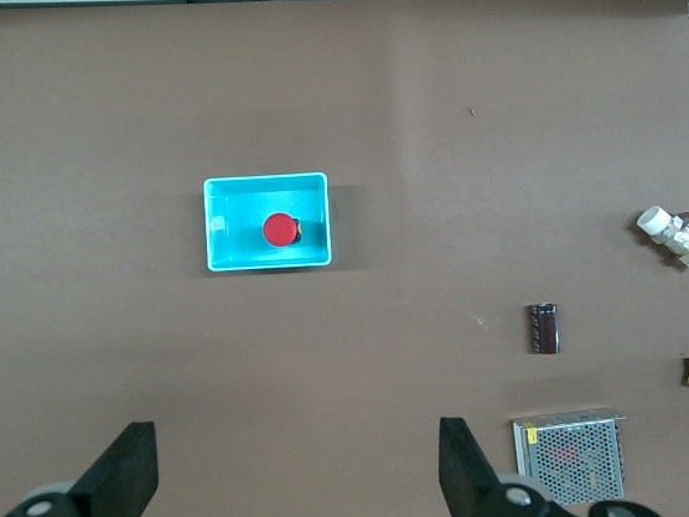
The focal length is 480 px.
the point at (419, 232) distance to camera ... 63.0cm
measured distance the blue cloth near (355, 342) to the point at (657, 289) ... not visible
